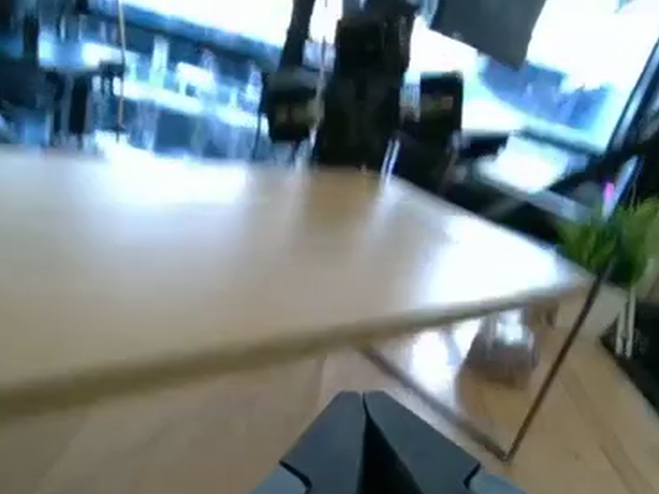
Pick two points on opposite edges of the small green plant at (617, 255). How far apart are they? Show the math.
Real size ≈ 8.4 cm
Edges: (610, 215), (623, 286)
Size in the image = √((623 - 610)² + (286 - 215)²) = 72 px
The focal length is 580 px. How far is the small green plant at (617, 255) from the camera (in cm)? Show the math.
Depth = focal length · real size / size in the image = 580 · 8.4 / 72 = 67.7 cm
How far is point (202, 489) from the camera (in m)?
0.33
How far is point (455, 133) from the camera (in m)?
0.57
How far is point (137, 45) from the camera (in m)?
2.86
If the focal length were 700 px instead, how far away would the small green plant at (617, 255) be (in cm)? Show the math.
Depth = focal length · real size / size in the image = 700 · 8.4 / 72 = 81.7 cm
